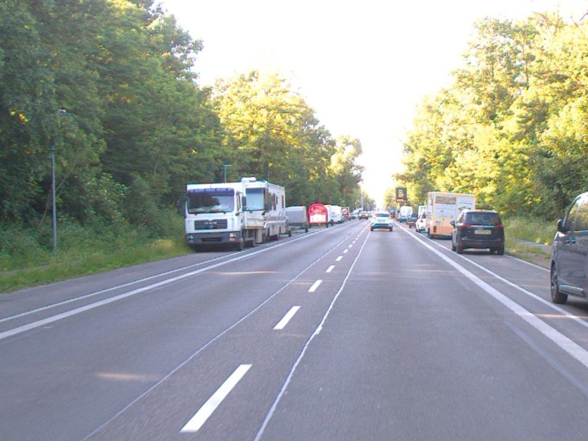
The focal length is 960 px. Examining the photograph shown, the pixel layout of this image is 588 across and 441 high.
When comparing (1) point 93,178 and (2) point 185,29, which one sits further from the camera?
(2) point 185,29

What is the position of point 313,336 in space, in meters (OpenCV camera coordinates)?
(0.24, 1.36, 11.87)

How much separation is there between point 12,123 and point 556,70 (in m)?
26.2

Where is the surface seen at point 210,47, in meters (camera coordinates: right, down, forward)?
(-6.46, -12.97, 76.20)

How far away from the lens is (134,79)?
180 feet

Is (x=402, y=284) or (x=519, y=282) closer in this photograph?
(x=402, y=284)

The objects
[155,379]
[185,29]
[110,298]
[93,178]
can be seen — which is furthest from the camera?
[185,29]

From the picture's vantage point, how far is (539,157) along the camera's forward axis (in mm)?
50882

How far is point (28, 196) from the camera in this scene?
141ft

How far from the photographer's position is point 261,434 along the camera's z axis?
21.9 ft

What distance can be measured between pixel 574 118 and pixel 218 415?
4284 centimetres

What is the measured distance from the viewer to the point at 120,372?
9522 mm

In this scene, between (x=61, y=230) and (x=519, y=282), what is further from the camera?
(x=61, y=230)

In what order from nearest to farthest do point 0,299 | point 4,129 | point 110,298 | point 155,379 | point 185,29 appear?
point 155,379, point 110,298, point 0,299, point 4,129, point 185,29

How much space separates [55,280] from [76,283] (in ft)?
4.26

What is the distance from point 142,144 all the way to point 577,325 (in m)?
41.4

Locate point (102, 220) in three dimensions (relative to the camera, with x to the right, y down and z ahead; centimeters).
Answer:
(-887, 0, 4604)

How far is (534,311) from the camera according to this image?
14.9m

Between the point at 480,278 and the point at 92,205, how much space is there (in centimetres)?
2659

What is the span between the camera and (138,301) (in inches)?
687

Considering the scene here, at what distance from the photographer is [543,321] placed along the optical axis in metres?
13.4

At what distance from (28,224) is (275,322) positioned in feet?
102

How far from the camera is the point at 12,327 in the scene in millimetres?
14126
